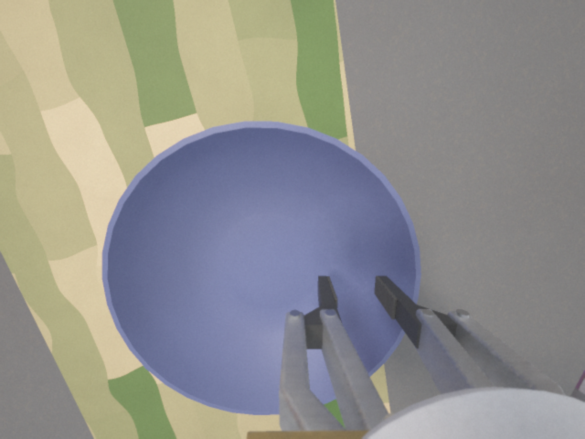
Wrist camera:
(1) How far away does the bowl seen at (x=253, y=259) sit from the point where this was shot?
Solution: approximately 164 mm
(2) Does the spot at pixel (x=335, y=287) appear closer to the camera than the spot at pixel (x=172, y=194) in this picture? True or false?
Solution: false
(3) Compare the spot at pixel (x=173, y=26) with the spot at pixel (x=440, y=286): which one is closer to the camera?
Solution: the spot at pixel (x=173, y=26)
